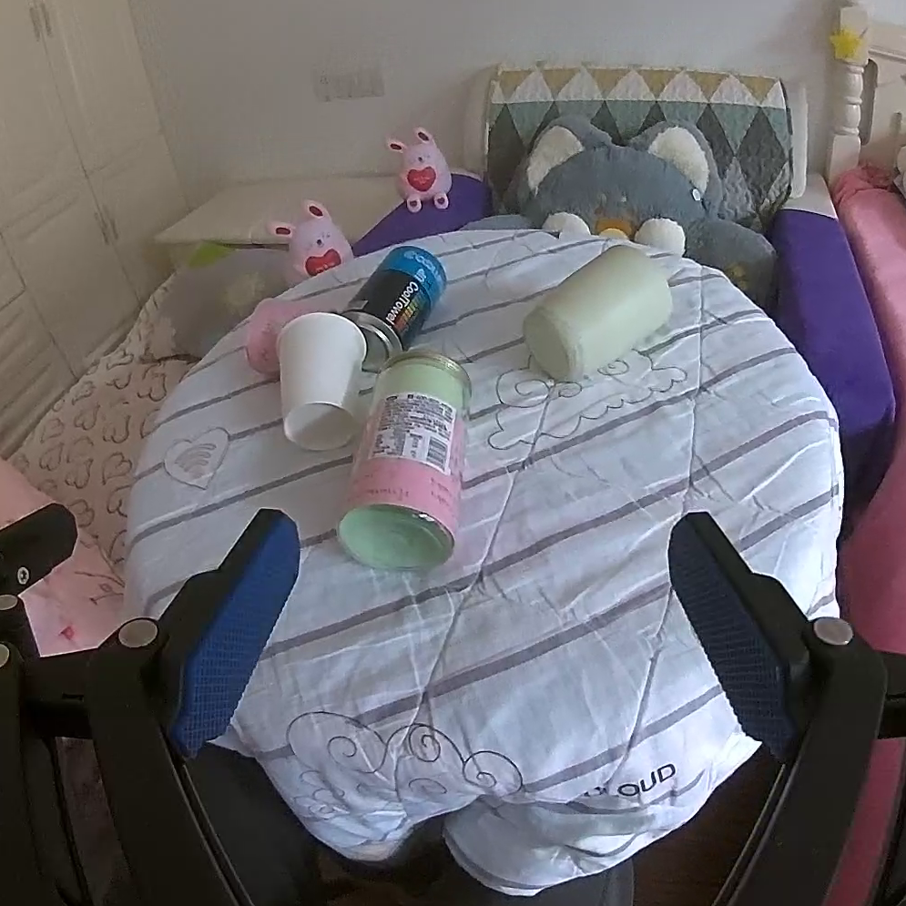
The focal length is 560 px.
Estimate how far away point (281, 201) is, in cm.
156.4
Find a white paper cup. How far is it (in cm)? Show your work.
Pixel: (321, 351)
Opposite edges: (321, 312), (321, 450)
Size in pixels = 450 - 312 = 138 px
Physical size ~ 10.2 cm
Distance = focal length * physical size / size in pixels = 560 * 10.2 / 138 = 41.4 cm
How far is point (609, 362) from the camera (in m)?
0.41
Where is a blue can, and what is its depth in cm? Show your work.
Pixel: (392, 305)
Opposite edges: (362, 284), (421, 328)
Size in pixels = sqrt((421 - 362)**2 + (328 - 284)**2) = 74 px
Physical size ~ 6.1 cm
Distance = focal length * physical size / size in pixels = 560 * 6.1 / 74 = 46.2 cm
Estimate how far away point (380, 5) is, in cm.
122.3
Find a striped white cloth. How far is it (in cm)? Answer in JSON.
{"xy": [529, 687], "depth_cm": 24.1}
